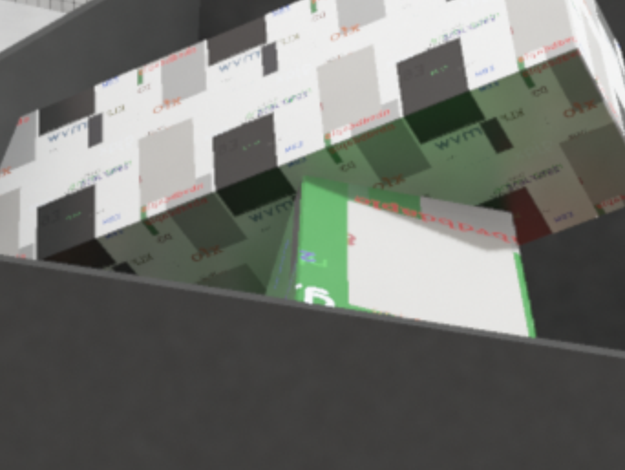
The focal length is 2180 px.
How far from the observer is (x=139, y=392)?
0.54m

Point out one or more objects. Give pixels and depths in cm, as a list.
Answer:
- box [344,99]: 67.7 cm

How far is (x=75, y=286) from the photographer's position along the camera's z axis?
53.8 cm

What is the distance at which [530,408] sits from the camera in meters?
0.52

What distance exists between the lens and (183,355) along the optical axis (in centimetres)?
53.6

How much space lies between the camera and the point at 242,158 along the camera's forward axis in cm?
68.1

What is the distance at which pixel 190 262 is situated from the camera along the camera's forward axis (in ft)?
2.30

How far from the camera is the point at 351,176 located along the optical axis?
67.7 cm

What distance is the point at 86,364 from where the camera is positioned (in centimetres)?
54.4
